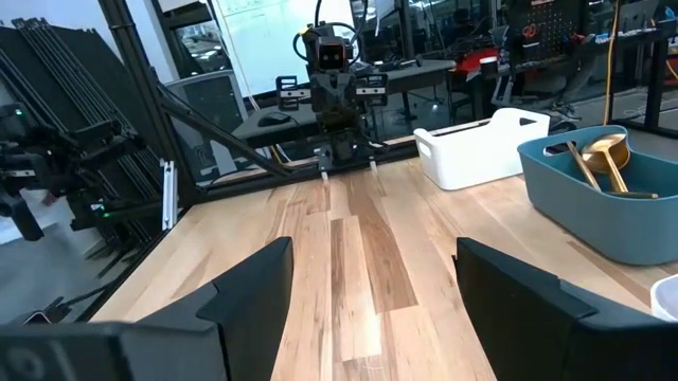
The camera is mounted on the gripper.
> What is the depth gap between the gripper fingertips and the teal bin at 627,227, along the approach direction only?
around 174 millimetres
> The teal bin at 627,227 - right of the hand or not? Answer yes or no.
yes
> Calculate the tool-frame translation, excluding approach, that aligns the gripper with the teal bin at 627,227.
right 237 millimetres and down 80 millimetres
